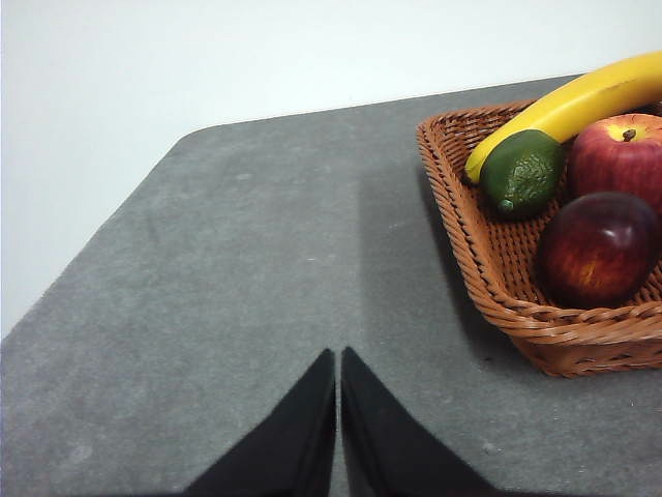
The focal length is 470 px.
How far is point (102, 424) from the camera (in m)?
0.27
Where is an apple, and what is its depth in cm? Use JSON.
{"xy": [614, 155], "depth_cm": 29.7}
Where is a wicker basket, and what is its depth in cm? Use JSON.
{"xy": [569, 342], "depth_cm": 20.0}
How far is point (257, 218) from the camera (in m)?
0.44
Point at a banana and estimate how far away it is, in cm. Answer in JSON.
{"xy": [628, 83], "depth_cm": 36.1}
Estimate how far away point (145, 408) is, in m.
0.27
